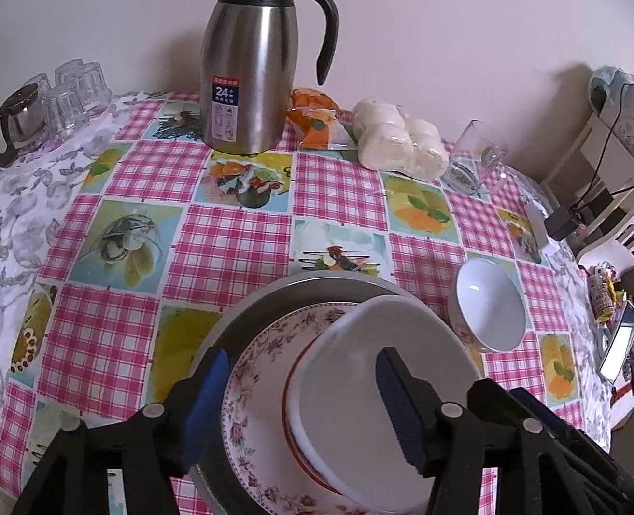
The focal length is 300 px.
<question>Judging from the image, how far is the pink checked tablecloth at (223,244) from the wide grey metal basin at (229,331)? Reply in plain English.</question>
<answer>Roughly 13.3 centimetres in a straight line.</answer>
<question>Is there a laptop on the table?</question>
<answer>No, there isn't.</answer>
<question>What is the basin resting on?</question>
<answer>It is on a table covered with a patterned cloth.</answer>
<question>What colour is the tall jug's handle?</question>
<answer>The tall jug's handle is black.</answer>
